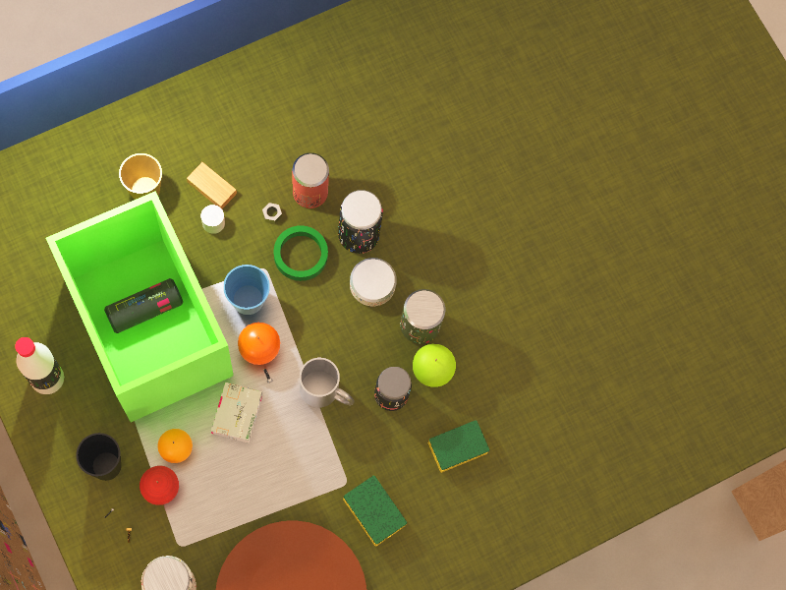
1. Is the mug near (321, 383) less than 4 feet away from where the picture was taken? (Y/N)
N.
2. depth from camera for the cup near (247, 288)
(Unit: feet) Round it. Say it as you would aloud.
Nine feet.
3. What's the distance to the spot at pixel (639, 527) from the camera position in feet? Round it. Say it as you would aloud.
Twelve feet.
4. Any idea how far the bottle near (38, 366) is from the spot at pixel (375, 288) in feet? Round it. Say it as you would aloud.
Two feet.
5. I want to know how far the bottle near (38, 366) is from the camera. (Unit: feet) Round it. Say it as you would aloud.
Eight feet.
